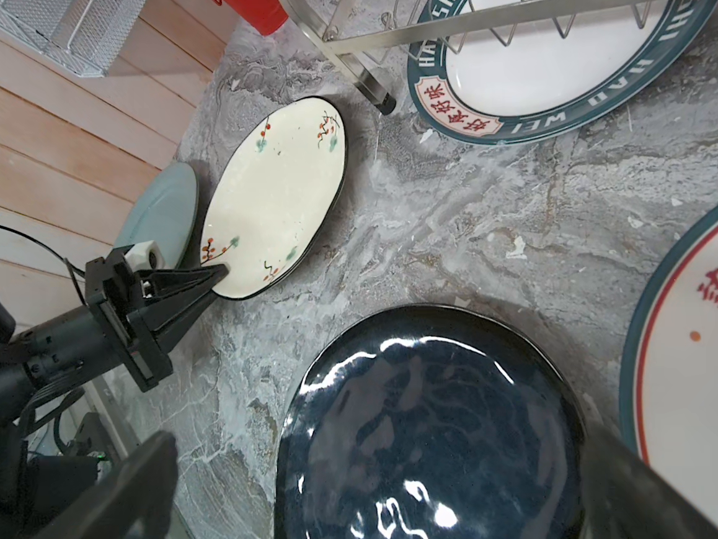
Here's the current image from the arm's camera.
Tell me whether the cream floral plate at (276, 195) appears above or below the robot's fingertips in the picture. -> Above
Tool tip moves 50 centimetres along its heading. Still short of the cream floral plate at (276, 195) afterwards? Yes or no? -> No
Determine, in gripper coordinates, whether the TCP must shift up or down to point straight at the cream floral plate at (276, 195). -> Down
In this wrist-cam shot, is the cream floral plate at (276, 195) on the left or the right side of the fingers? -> Left
